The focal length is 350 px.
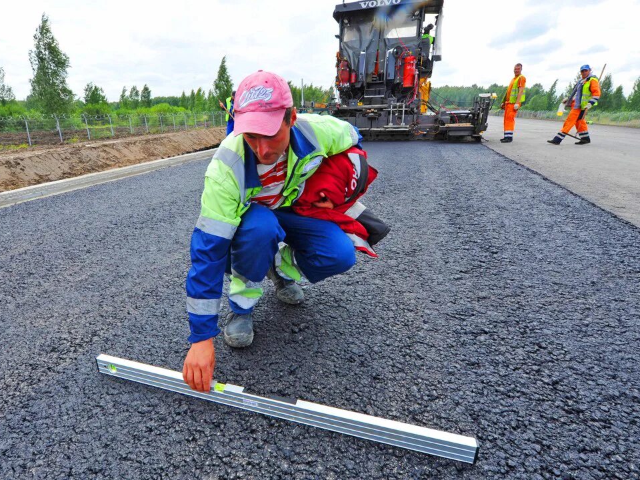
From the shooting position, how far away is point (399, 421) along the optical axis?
1.24m

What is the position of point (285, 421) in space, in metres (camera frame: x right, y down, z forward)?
(-0.12, 0.65, 1.26)

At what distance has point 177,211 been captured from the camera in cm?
371

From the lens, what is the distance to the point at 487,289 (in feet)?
6.72

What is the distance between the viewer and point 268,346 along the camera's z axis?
1.67 meters

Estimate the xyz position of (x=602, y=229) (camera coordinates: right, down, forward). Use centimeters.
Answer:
(230, -8, 282)

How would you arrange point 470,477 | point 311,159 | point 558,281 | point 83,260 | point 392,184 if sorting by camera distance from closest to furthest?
point 470,477 → point 311,159 → point 558,281 → point 83,260 → point 392,184

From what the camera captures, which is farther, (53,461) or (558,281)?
(558,281)

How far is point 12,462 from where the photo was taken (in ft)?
3.71

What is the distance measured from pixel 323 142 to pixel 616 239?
2.48 metres

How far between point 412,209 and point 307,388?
2.52 metres

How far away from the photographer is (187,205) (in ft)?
13.0

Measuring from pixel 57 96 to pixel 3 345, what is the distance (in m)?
23.7

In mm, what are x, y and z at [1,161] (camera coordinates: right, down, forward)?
(-5767, -1420, 6380)

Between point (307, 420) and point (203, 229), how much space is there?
0.78 meters

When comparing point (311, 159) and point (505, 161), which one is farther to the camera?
point (505, 161)

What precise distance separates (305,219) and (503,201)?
274cm

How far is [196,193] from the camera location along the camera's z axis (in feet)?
14.7

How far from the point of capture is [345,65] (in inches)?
393

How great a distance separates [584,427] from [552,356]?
366 mm

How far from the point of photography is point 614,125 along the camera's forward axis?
76.0 ft

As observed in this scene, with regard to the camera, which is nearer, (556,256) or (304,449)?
(304,449)

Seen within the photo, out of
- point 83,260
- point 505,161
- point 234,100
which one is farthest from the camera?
point 505,161
